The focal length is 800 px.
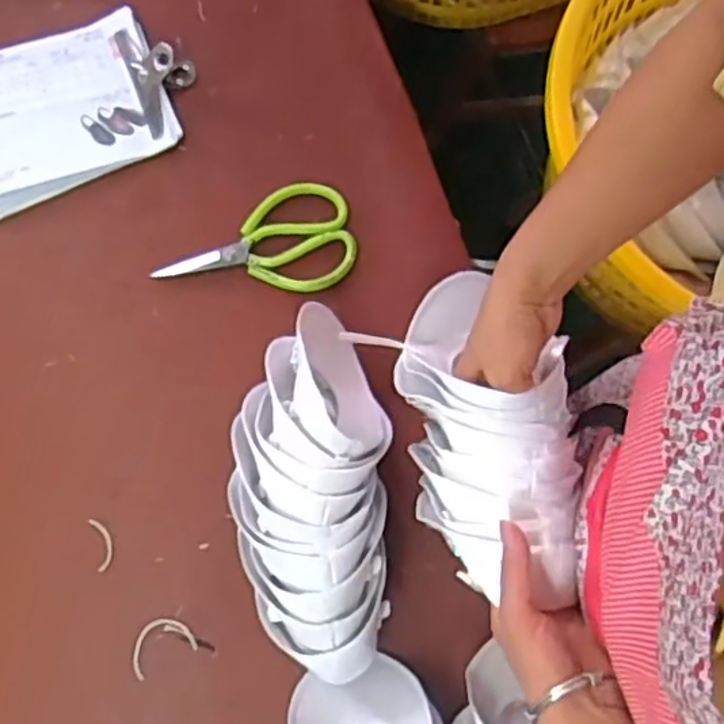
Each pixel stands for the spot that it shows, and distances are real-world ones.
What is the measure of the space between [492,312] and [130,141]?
0.412 metres

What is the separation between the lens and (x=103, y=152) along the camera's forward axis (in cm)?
76.0

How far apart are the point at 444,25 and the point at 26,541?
751mm

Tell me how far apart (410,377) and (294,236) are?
0.205 metres

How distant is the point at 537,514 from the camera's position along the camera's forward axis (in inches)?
22.30

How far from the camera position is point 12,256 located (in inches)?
29.75

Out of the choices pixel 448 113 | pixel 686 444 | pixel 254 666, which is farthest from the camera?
pixel 448 113

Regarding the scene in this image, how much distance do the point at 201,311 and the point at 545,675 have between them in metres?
0.426

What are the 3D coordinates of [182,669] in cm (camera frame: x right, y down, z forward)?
(-15.9, 27.1, 71.2)

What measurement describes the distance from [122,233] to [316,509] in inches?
13.13

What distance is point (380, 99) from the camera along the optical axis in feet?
2.498

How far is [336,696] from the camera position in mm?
689

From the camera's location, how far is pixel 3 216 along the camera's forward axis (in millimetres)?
755

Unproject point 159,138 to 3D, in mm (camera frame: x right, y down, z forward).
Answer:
(-197, -217, 759)

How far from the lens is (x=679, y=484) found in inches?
12.74

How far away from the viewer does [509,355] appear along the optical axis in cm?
56.5

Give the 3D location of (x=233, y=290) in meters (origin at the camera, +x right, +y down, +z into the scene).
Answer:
(-0.121, -0.067, 0.744)

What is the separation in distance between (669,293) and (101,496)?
0.525 metres

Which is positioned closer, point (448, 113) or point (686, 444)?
point (686, 444)

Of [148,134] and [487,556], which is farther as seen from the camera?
[148,134]

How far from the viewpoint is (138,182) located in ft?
2.502

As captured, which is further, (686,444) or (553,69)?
(553,69)

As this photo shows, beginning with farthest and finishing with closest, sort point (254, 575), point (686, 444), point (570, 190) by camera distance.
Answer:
point (254, 575)
point (570, 190)
point (686, 444)
